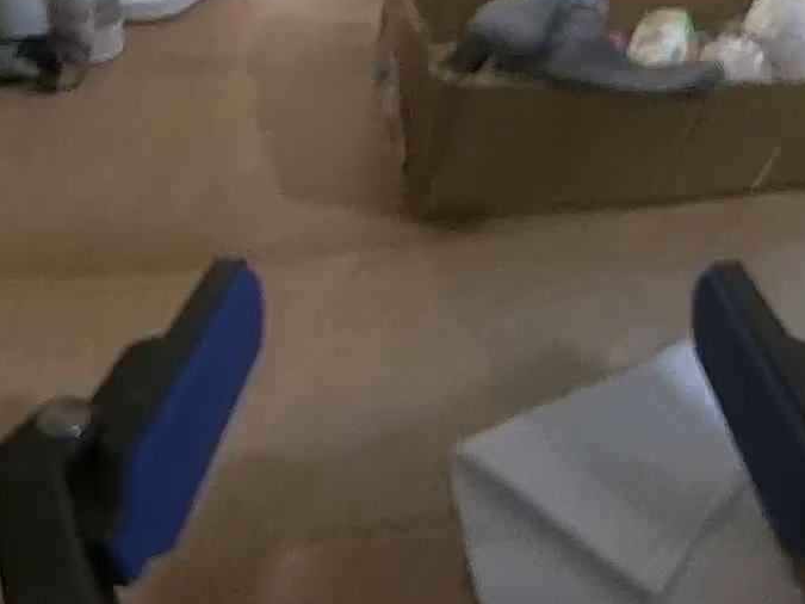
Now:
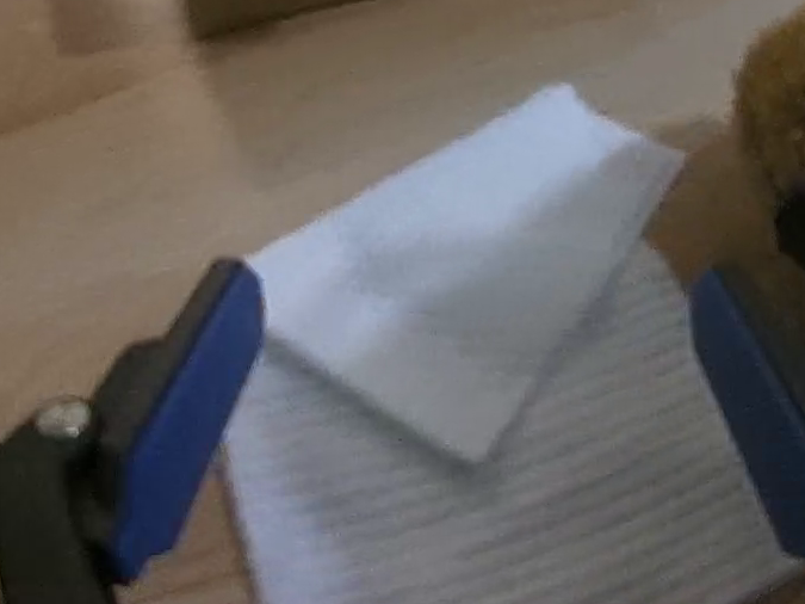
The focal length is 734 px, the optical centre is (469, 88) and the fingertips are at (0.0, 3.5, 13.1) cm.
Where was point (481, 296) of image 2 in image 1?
[656, 477]
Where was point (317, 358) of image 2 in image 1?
[544, 511]
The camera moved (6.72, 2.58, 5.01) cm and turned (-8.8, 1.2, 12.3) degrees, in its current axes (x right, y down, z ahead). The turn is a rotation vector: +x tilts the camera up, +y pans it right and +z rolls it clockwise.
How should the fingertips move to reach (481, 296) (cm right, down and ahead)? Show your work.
Same point in image 1: (656, 477)
Lens distortion: too large to triangulate
Estimated depth ≈ 14.8 cm
Right of the camera = (x - centre x) * depth / focal length = (481 - 469) * 14.8 / 734 = 0.2 cm
Down from the camera = (y - centre y) * depth / focal length = (296 - 88) * 14.8 / 734 = 4.2 cm
Offset = (right, down, depth) - fingertips = (0.2, 4.2, 14.8) - (0.0, 3.5, 13.1) = (0.2, 0.7, 1.7) cm
Between the fingers? maybe
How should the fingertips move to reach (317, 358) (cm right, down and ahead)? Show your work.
Same point in image 1: (544, 511)
Lens distortion: too large to triangulate
Estimated depth ≈ 13.5 cm
Right of the camera ≈ -3.0 cm
Down from the camera ≈ 5.3 cm
Offset = (right, down, depth) - fingertips = (-3.0, 5.3, 13.5) - (0.0, 3.5, 13.1) = (-3.0, 1.8, 0.4) cm
Between the fingers? no
